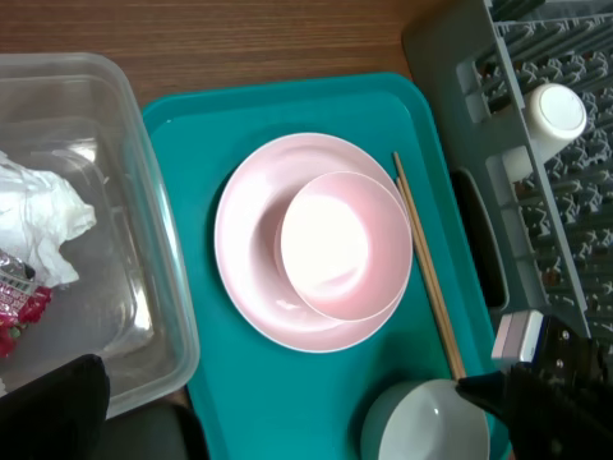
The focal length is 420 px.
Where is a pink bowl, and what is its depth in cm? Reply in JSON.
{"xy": [345, 228], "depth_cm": 37.8}
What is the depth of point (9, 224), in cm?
25.0
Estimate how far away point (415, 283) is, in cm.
41.2
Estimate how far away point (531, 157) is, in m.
0.366
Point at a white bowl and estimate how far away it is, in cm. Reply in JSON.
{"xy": [424, 426], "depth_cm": 38.4}
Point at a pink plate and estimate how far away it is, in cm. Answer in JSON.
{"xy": [304, 155], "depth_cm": 36.5}
